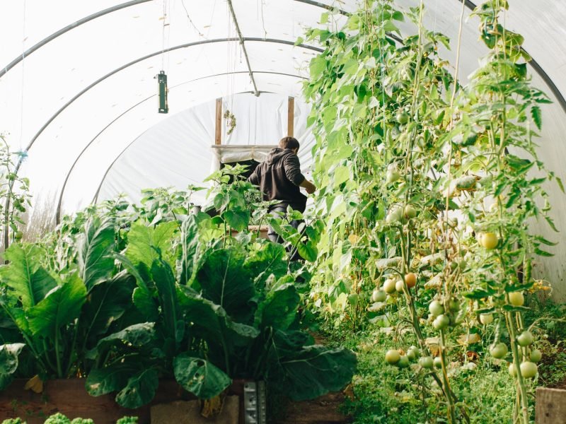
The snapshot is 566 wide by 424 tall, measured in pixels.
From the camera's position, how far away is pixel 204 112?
10.9 meters

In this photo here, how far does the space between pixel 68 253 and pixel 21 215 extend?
4.11 m

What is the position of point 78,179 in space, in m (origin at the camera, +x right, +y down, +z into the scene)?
(-3.26, -0.51, 9.16)

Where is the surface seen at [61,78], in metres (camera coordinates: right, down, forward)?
(-2.53, -1.54, 6.57)

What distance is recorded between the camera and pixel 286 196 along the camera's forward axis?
5.77 metres

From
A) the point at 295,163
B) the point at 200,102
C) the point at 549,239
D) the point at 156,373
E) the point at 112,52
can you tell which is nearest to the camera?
the point at 156,373

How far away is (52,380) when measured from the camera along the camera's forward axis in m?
2.10

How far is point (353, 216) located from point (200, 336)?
146cm

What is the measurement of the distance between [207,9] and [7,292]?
17.1 feet

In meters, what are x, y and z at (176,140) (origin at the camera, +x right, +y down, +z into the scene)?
(-2.01, -1.34, 10.80)

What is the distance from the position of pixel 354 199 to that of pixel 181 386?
145 cm

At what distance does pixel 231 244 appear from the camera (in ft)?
9.73

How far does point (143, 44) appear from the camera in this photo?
7.26 metres

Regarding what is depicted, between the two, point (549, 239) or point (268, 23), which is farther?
point (268, 23)

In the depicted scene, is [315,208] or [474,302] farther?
[315,208]

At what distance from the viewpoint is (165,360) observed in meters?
2.20

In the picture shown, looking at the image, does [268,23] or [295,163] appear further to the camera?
[268,23]

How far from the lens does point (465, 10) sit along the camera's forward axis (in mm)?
4020

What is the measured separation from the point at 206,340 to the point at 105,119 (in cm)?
705

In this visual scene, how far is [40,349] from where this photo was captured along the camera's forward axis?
7.16 feet

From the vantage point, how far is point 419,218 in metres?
2.15

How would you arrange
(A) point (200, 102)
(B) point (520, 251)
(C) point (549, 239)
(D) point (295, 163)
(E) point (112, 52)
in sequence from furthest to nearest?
(A) point (200, 102), (E) point (112, 52), (D) point (295, 163), (C) point (549, 239), (B) point (520, 251)

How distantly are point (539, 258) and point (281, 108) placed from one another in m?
7.44
